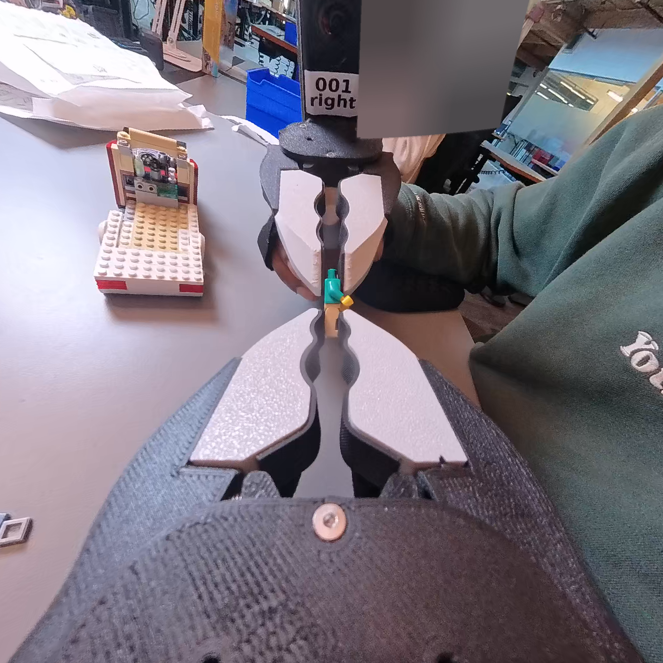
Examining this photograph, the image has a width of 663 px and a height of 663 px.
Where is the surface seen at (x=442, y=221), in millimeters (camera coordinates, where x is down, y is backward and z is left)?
(-125, -315, -125)

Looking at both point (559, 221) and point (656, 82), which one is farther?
point (656, 82)

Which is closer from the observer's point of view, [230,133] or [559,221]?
[559,221]

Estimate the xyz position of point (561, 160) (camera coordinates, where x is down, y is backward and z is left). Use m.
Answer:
(-2.789, -4.534, -3.746)

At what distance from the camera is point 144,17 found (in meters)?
2.725

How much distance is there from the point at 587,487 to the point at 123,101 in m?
0.579

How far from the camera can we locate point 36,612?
103mm

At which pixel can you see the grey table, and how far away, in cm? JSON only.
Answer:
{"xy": [71, 358], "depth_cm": 16.3}

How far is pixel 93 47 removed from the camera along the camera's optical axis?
37.4cm

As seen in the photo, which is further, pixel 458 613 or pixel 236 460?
pixel 236 460

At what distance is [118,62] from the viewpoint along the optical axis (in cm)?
38.0

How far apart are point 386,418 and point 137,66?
60.1cm

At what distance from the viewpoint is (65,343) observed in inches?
6.61

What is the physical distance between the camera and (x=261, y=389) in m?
0.082

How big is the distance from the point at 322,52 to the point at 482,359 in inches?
10.88

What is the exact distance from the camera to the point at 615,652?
4.0cm

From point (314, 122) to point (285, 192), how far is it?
0.079 metres

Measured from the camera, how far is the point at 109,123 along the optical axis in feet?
1.077
